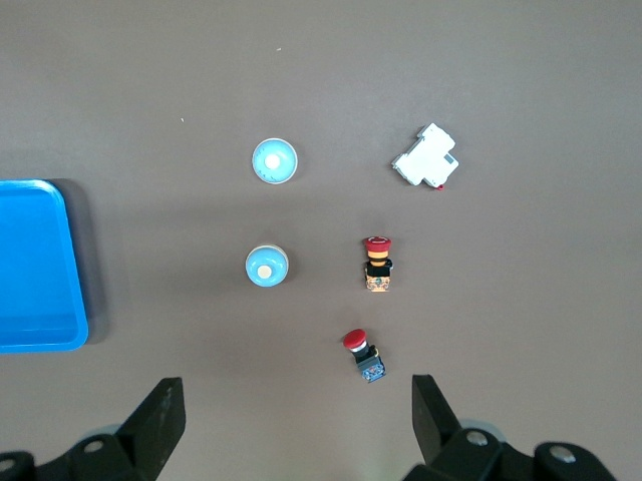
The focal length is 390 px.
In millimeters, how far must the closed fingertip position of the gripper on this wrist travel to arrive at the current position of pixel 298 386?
507

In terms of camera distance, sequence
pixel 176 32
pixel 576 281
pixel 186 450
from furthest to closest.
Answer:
pixel 186 450, pixel 576 281, pixel 176 32

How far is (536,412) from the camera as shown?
641mm

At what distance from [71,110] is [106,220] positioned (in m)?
0.162

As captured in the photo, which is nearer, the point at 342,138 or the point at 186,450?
the point at 342,138

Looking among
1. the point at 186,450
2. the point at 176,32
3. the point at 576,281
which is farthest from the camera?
the point at 186,450

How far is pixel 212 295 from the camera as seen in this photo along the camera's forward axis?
0.605 metres

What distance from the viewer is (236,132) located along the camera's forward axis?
552 millimetres

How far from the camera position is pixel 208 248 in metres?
0.589

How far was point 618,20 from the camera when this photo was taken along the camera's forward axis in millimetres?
512

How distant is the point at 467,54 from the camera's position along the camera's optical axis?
0.524 meters

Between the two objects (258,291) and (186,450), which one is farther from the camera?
(186,450)

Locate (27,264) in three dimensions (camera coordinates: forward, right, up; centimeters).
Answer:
(59.5, -45.8, -3.4)

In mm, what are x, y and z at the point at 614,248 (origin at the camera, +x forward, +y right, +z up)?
(579, 438, -9)

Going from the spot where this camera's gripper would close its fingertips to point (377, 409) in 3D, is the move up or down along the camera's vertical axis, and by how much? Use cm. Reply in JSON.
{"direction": "down", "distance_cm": 22.0}

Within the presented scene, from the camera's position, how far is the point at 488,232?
577 mm

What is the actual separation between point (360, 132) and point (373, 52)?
10.7 centimetres

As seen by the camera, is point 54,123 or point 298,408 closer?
point 54,123

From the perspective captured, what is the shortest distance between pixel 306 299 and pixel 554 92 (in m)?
0.461

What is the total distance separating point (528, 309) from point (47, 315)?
75.9cm

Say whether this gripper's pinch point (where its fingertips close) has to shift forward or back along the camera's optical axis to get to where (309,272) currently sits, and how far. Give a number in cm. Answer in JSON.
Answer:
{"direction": "forward", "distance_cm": 43.1}

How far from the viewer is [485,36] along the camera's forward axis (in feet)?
1.702

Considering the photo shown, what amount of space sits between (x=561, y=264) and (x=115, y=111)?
69.3 cm

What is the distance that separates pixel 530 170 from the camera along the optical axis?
55.6 centimetres

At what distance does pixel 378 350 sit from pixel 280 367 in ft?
0.530

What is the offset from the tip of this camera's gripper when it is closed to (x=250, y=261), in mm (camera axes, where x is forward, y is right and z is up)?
(397, -95, 32)

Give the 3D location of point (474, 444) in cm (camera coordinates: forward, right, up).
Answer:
(10.1, 4.0, -5.3)
